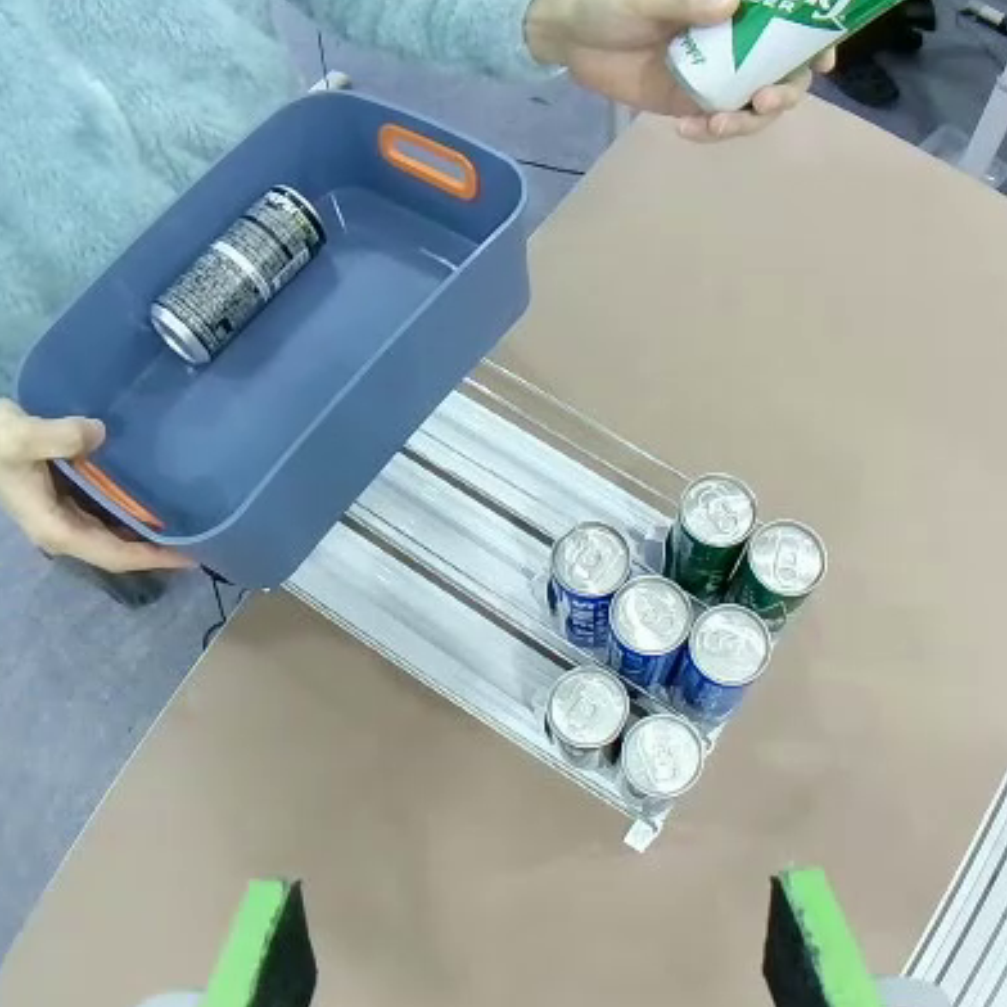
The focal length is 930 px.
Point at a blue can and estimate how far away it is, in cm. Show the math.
Position in the image: (728, 648)
Edges: (688, 652), (758, 677)
Apparent span = √((758 - 688)² + (677 - 652)²) = 74 px
Actual span ≈ 4.7 cm
Distance = focal length × actual span / apparent span = 930 × 4.7 / 74 = 59.1 cm
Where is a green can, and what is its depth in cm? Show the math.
Position in the image: (710, 533)
Edges: (676, 520), (742, 549)
Apparent span = √((742 - 676)² + (549 - 520)²) = 72 px
Actual span ≈ 4.6 cm
Distance = focal length × actual span / apparent span = 930 × 4.6 / 72 = 59.4 cm
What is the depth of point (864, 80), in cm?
203.5
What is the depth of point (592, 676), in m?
0.58
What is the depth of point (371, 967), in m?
0.65
